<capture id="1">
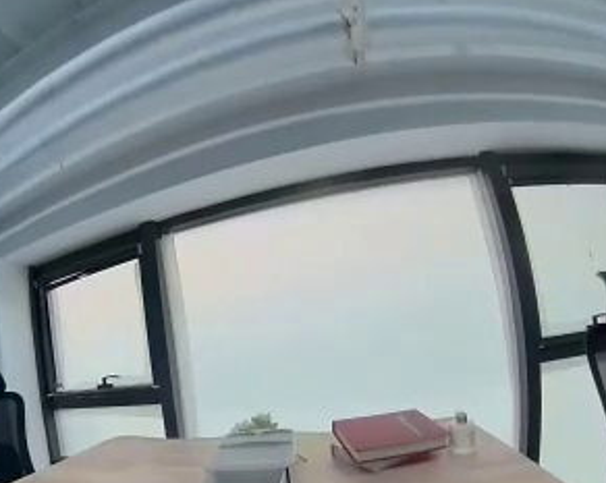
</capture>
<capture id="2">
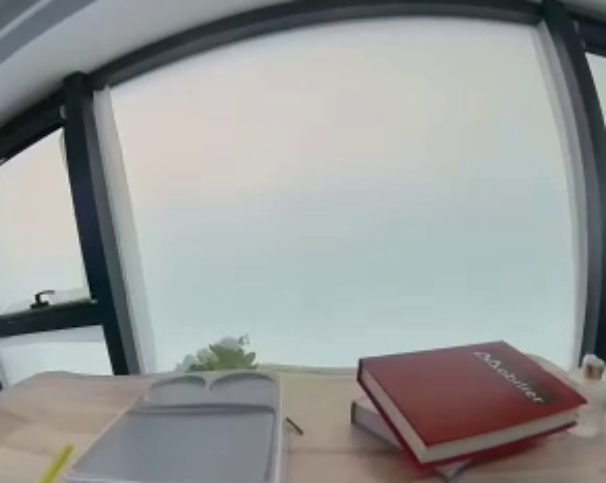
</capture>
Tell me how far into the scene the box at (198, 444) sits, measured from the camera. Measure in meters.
~0.24 metres
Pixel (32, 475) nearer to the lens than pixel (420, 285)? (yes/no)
Yes
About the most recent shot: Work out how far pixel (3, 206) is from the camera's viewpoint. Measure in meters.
~1.01 metres
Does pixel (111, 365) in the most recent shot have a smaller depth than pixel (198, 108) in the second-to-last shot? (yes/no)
Yes
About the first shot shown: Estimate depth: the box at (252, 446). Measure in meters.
~0.63 metres
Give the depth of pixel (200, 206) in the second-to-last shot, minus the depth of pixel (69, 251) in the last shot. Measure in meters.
0.49 metres
